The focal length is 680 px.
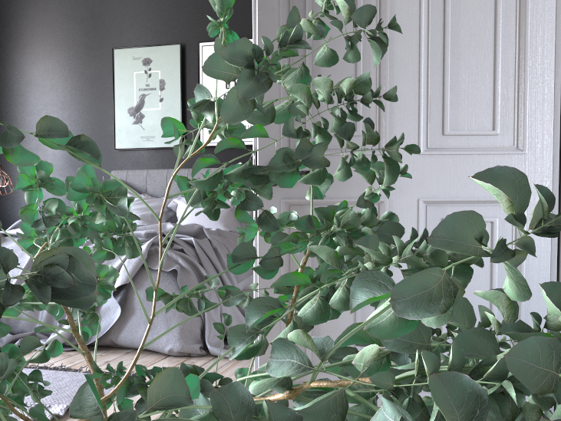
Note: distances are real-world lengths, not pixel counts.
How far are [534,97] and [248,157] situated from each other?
4.69 meters

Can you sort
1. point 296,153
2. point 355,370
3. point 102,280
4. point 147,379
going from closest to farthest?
point 355,370 < point 296,153 < point 102,280 < point 147,379

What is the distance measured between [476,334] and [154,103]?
7.05m

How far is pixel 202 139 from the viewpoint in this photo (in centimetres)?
705

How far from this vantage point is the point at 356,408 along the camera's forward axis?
1.60 ft

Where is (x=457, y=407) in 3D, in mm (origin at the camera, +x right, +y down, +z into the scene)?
(80, 90, 307)

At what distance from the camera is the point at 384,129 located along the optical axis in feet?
8.05

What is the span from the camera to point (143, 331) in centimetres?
405

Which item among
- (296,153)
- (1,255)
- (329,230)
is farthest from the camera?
(329,230)

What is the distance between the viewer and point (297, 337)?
412mm

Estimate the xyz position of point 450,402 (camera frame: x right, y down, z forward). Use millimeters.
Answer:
(77, 88, 309)

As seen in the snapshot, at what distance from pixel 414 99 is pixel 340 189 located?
41 centimetres

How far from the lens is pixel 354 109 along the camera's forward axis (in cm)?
67

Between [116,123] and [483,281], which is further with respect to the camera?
[116,123]

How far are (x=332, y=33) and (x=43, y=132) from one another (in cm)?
195

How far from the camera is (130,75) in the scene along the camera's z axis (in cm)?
725

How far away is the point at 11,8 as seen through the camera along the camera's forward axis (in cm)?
766

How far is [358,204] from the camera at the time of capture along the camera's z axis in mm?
850

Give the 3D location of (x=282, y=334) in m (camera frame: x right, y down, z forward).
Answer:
(0.00, 0.10, 0.53)

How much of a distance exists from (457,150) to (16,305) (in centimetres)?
192

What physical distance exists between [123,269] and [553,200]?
4077 mm

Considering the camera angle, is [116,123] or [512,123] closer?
[512,123]

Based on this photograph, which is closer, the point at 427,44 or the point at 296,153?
the point at 296,153
